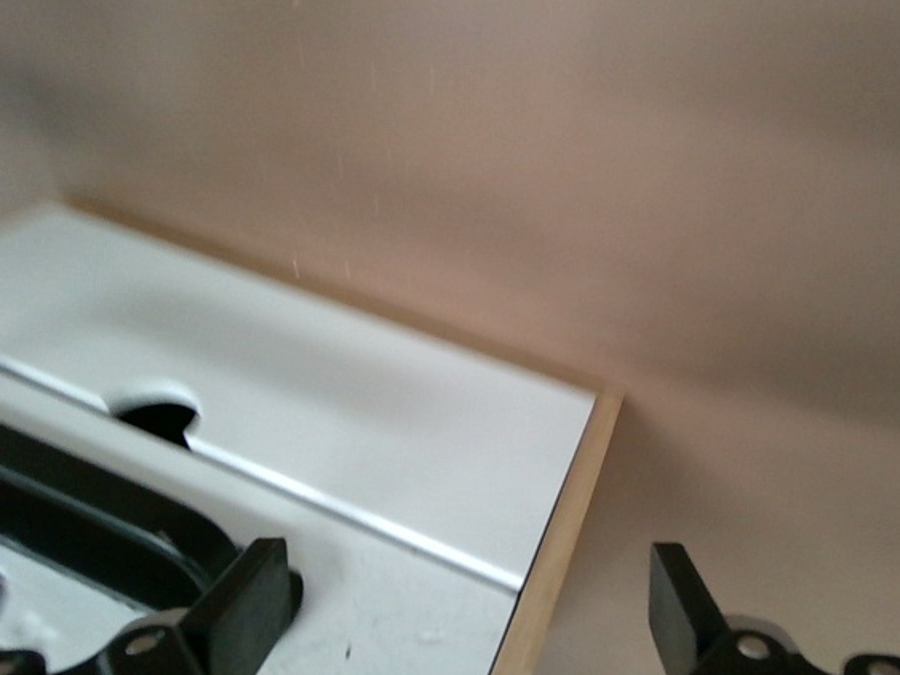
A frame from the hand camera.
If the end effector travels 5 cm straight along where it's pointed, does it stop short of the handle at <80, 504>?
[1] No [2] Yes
1
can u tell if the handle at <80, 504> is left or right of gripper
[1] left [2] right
1
